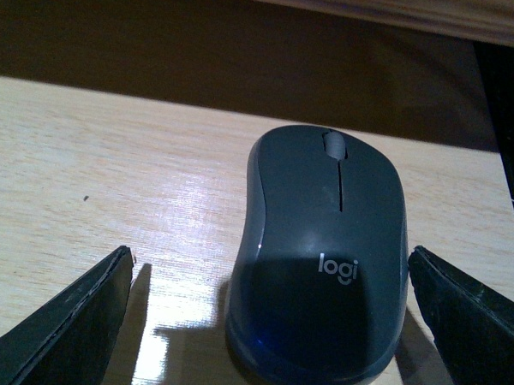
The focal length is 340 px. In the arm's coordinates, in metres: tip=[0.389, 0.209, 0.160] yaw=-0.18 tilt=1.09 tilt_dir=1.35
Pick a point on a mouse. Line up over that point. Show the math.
Mouse: pixel (317, 257)
Going straight down, the gripper lands at: (266, 260)
Offset right in the picture ~ 0.013 m
Offset up in the picture ~ -0.001 m
Picture right, in the arm's axes = (cos(yaw), sin(yaw)) = (cos(-0.18), sin(-0.18)) = (0.984, -0.179)
Picture up, in the arm's axes = (-sin(yaw), cos(yaw)) = (0.179, 0.984)
Move = offset right * picture right + offset up * picture up = 0.013 * (0.984, -0.179) + (-0.001) * (0.179, 0.984) = (0.013, -0.003) m
New position = tip + move = (0.389, 0.209) + (0.013, -0.003) = (0.402, 0.206) m
Distance to move = sqrt(0.013**2 + (-0.003)**2) = 0.013 m
Lined up before the move (within 0.02 m)? 0.013 < 0.02, so yes
